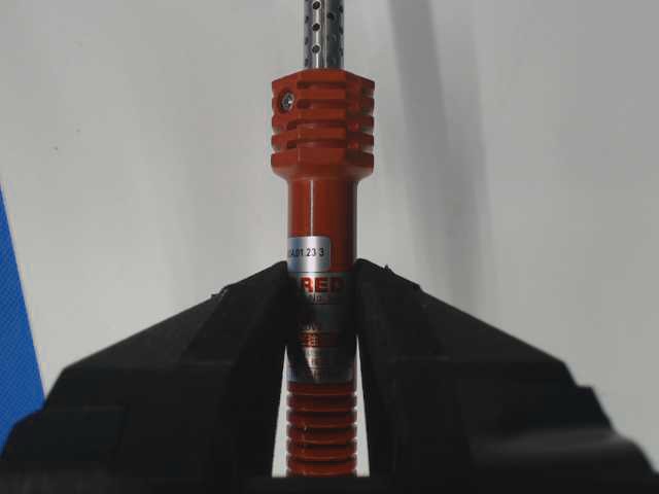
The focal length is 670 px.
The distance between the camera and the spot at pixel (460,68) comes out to 21.6 cm.
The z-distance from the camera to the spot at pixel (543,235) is 22.8 cm.
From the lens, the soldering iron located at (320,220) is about 15.3 cm away.
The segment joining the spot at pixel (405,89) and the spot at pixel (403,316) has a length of 12.8 cm.
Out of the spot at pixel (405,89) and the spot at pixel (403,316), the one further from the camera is the spot at pixel (405,89).
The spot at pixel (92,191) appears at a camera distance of 21.5 cm.
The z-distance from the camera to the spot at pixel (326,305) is 15.3 cm.
